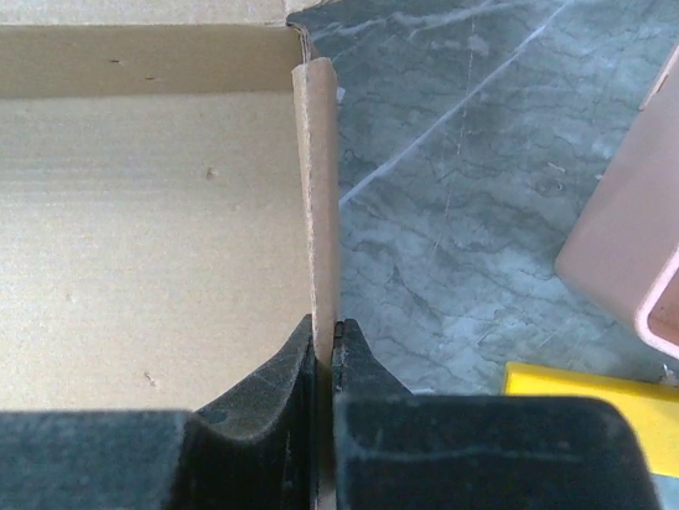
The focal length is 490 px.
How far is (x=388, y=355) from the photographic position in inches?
7.81

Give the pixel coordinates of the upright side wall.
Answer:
(317,185)

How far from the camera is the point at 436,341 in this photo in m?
0.193

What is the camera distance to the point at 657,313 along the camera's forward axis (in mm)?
170

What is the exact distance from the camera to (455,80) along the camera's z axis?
0.182 metres

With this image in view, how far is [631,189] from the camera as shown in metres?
0.136

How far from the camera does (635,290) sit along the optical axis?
0.100 meters

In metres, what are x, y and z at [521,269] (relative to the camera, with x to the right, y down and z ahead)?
(0.069, 0.006, 0.183)

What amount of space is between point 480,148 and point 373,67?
0.051m

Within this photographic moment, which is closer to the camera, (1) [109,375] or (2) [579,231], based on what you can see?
(2) [579,231]

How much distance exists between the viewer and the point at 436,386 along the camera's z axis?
195mm

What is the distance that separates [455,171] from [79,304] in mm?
159

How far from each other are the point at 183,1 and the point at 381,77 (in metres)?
0.080

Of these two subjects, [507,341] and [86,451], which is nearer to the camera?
[86,451]

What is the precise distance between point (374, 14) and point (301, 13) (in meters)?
0.029

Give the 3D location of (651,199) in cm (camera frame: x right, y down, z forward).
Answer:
(7.7, -1.4, 11.7)

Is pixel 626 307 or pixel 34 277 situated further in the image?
pixel 34 277

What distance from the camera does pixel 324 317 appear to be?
11.8 centimetres
